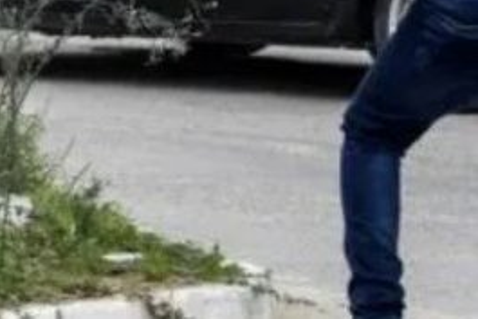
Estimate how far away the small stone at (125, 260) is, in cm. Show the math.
Endpoints: (101, 259), (143, 259)
Actual size ≈ 11.2 cm
Apparent size = 143 − 101 = 42 px
Focal length ≈ 5820 px
Distance from the camera = focal length × actual size / apparent size = 5820 × 11.2 / 42 = 1552.0 cm
